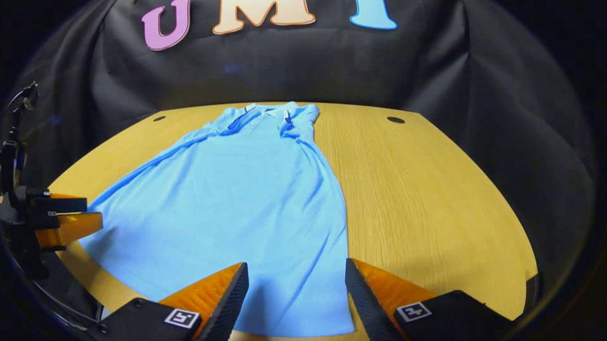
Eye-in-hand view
Question: For this image, determine the depth of the spot at (259,270).
Answer: 166mm.

Question: Less than 100mm between the lens and the spot at (326,221)? True or false?
Answer: False.

Question: How far back from the spot at (438,196) is the spot at (277,44) along the optical axis?
Answer: 297mm.

Question: If I'm looking through this camera, how far away is the spot at (408,299)?
Answer: 75mm.

Question: Based on this photo, what's the distance between the spot at (438,196) and the spot at (408,299)?
Answer: 232mm.

Question: please estimate depth for the spot at (168,52)
Answer: 502mm.

